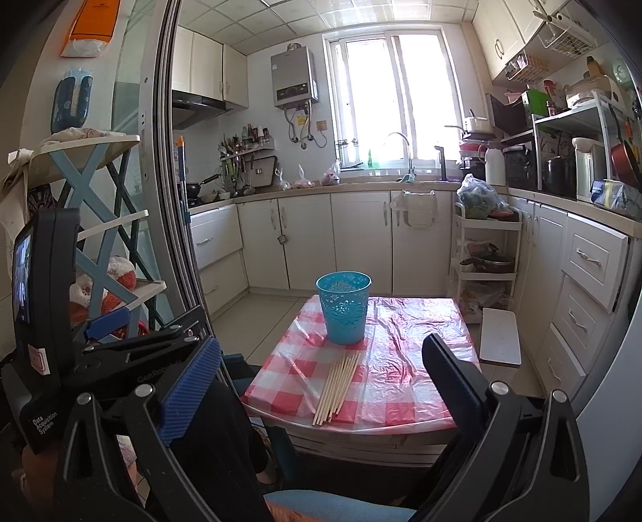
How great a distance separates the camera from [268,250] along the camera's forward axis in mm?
1747

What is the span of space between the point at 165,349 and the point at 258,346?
4.224 feet

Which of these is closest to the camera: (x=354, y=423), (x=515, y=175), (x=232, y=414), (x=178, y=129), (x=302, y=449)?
(x=232, y=414)

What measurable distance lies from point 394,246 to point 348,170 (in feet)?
2.732

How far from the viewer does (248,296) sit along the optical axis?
1.901 metres

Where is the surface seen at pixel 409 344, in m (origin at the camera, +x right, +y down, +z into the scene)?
(0.221, 0.190, 0.575)

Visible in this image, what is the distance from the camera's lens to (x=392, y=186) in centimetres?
133.1

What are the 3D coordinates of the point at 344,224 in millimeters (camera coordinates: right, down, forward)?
(141, -275, 1510)

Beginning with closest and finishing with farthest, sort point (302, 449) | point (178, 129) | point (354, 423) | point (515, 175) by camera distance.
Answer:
1. point (354, 423)
2. point (302, 449)
3. point (515, 175)
4. point (178, 129)

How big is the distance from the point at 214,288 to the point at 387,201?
1.234 m

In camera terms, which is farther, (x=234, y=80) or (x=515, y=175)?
(x=234, y=80)

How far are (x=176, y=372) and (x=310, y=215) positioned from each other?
60.10 inches

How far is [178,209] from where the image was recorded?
552 millimetres

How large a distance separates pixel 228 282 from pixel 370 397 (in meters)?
1.486

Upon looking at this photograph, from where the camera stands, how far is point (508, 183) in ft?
3.822

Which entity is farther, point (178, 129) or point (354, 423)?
point (178, 129)

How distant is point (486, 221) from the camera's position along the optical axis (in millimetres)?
986

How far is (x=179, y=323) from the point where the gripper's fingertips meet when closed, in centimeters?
9.7

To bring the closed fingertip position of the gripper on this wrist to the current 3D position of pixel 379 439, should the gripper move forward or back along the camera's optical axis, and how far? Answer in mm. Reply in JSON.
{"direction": "forward", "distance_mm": 222}

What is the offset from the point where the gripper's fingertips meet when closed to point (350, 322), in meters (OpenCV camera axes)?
(0.070, 0.091, 0.451)

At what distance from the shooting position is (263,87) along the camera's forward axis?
5.852 ft

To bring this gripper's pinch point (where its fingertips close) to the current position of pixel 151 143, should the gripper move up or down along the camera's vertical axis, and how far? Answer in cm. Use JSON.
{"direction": "up", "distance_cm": 33.7}

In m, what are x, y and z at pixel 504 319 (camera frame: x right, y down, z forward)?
(0.770, 0.214, 0.812)

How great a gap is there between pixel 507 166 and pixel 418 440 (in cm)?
165.3

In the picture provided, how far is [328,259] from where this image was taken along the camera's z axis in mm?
1631

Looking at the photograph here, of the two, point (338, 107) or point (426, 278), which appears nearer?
point (426, 278)

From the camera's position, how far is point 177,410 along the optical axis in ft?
0.217
